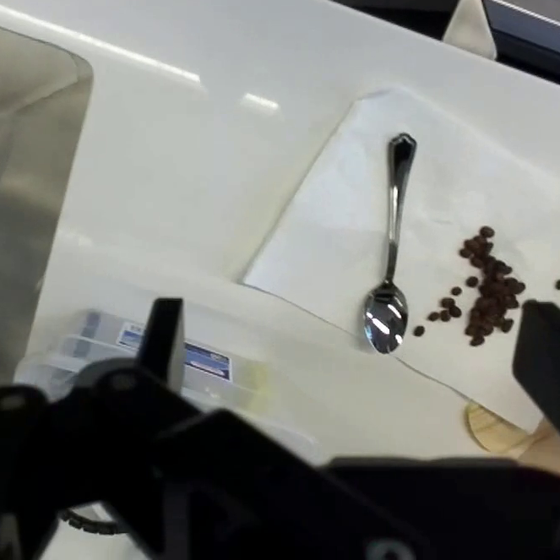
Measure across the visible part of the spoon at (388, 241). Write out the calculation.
True size: about 16.7 cm
Edges: (383, 353), (394, 138)
Size in the image = sqrt((394 - 383)^2 + (353 - 138)^2) = 215 px
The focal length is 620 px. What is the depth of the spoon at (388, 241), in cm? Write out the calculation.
Distance from the camera = focal length * true size / size in the image = 620 * 16.7 / 215 = 48.2 cm
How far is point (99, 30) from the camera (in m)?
0.413
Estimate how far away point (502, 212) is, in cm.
45.6
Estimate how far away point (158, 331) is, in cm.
13.6
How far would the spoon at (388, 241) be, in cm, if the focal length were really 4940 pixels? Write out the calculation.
Distance from the camera = focal length * true size / size in the image = 4940 * 16.7 / 215 = 383.7 cm
